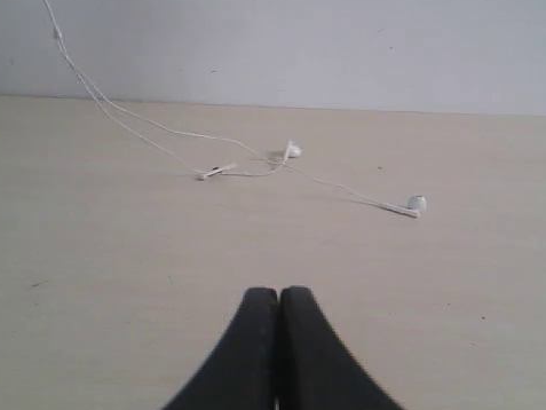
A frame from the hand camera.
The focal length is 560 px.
Prompt: Locate the earbuds and estimate the distance from the camera (cm).
Response: [414, 204], 51.6 cm

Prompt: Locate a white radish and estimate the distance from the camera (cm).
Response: I can't tell, because I don't see any white radish.

Prompt: Estimate how far from the lens the point at [545, 96] is.
Response: I'd say 67.7 cm.

Prompt: The point at [354, 314] is how far from the point at [215, 212]?
Response: The distance is about 16.3 cm.

